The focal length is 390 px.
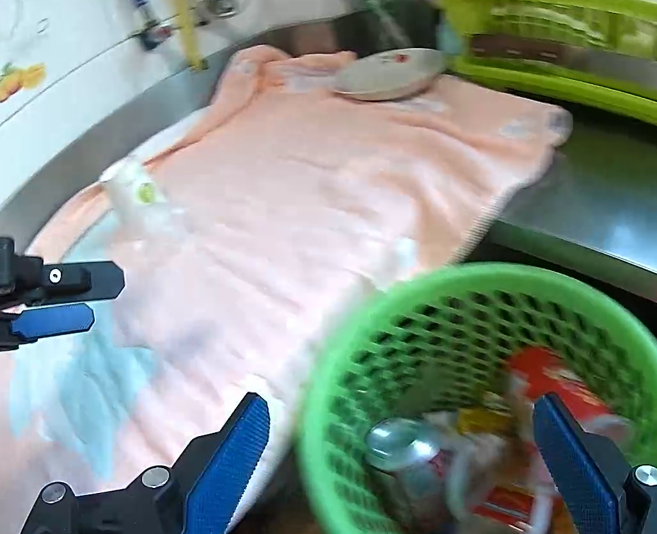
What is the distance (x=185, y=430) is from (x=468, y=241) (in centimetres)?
26.6

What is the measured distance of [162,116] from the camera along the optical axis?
2.025ft

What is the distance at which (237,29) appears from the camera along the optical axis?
0.675 metres

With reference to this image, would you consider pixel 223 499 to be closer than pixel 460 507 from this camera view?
Yes

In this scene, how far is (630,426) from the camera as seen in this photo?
0.676 ft

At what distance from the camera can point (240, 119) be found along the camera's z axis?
0.631 m

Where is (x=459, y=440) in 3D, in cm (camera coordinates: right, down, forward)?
(12.1, 16.7, 33.6)

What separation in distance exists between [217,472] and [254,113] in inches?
25.08

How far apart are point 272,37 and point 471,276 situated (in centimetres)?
67.5

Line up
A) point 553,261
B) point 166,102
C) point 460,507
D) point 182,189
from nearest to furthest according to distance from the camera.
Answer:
point 460,507 → point 553,261 → point 182,189 → point 166,102

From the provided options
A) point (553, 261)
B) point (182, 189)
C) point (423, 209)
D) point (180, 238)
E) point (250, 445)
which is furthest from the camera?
point (182, 189)

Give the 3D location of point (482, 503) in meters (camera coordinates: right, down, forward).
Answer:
(0.110, 0.179, 0.242)

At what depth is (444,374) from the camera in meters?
0.383

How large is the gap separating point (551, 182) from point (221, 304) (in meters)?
0.317

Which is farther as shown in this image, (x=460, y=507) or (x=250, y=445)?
(x=460, y=507)

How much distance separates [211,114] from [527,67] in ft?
1.622

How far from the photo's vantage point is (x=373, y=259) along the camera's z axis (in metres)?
0.310

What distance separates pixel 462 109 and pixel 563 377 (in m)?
0.336

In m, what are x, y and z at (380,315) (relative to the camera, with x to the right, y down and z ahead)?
(0.042, 0.039, 0.312)

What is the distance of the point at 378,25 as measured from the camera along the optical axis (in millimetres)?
626

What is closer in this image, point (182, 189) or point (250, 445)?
point (250, 445)

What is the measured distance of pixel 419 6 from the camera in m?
0.585

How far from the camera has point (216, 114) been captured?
2.064ft
